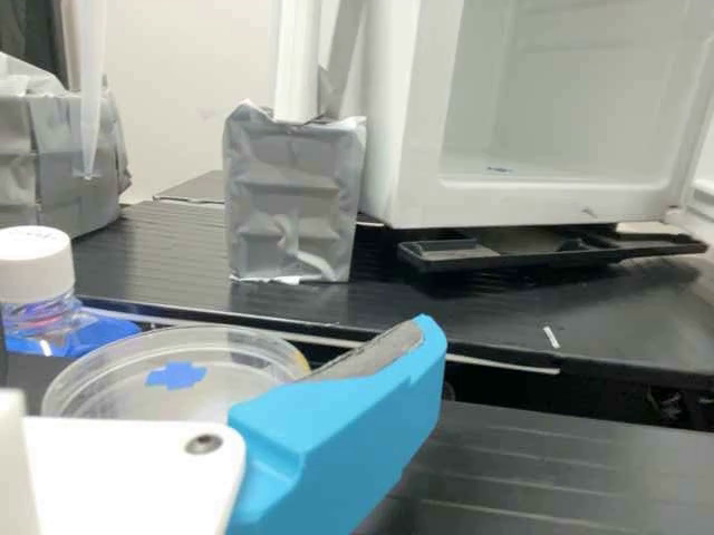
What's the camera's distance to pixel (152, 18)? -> In camera coordinates, pixel (152, 18) has a depth of 95.5 centimetres.
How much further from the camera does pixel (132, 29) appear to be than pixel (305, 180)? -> The distance from the camera to pixel (132, 29) minus the distance to pixel (305, 180) comes out to 63.0 centimetres.
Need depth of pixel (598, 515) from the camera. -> By my estimate, pixel (598, 515) is 15.8 centimetres from the camera.
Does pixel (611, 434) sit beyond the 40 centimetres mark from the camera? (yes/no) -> No.
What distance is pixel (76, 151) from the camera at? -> By my estimate, pixel (76, 151) is 39.3 centimetres from the camera.
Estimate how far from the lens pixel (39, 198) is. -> From the viewpoint of this photo, pixel (39, 198) is 36.6 centimetres away.
